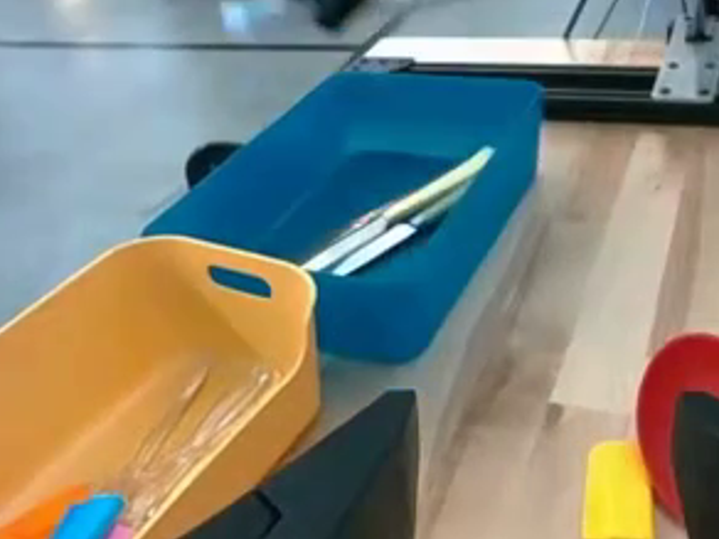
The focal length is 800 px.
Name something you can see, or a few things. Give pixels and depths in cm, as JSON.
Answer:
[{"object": "teal bin", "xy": [257, 195], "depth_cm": 59.7}]

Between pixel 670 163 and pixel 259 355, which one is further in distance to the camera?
pixel 670 163

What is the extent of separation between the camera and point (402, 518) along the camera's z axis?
92 millimetres

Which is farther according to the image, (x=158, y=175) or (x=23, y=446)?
(x=158, y=175)

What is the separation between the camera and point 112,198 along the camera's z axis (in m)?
2.599

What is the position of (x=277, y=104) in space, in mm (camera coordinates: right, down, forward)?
(-283, -590, 2948)

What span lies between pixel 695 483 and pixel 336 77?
0.608 m

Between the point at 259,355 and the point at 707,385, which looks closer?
the point at 707,385

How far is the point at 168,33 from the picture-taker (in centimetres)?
377.0

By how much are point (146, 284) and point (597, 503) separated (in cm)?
28.0

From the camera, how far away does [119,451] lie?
0.447 m

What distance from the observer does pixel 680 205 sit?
53.3 cm

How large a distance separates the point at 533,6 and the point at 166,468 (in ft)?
9.828

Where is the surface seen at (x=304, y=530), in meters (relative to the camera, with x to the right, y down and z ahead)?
(-0.004, 0.022, 0.068)

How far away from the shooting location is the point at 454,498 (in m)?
0.378

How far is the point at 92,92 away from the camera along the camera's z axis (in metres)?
3.349

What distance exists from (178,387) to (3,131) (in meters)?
3.034

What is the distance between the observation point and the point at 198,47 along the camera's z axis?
11.695 feet
